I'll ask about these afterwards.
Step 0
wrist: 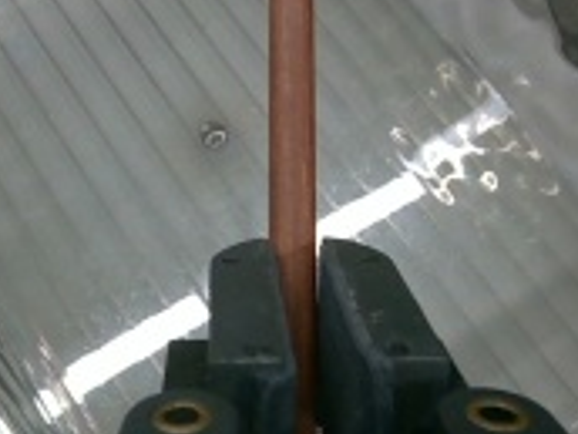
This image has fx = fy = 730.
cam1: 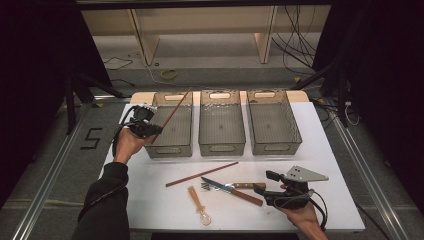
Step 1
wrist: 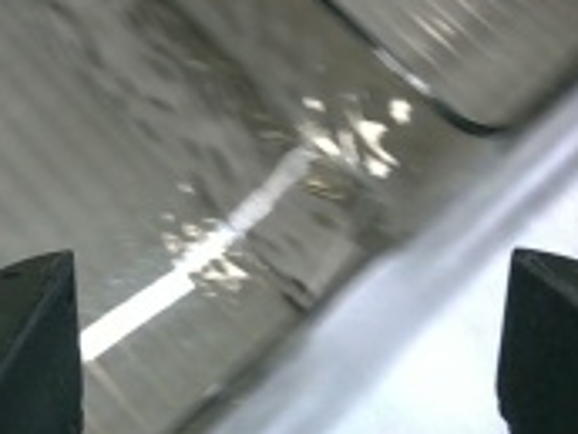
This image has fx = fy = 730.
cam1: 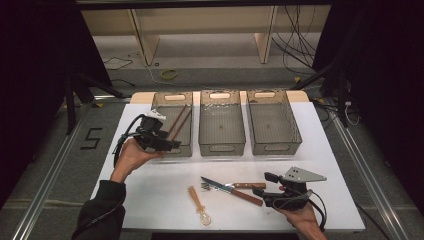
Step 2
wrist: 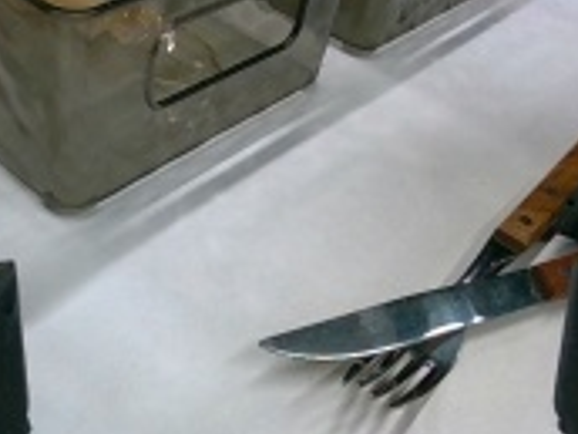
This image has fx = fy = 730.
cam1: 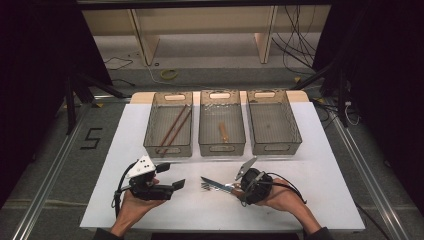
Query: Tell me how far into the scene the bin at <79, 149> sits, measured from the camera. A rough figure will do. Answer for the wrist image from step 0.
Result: 197mm or so.
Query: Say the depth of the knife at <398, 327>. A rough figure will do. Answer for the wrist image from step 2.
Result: 230mm from the camera.
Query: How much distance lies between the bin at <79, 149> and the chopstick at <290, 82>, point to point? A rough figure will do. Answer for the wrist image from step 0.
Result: Just about 121mm.
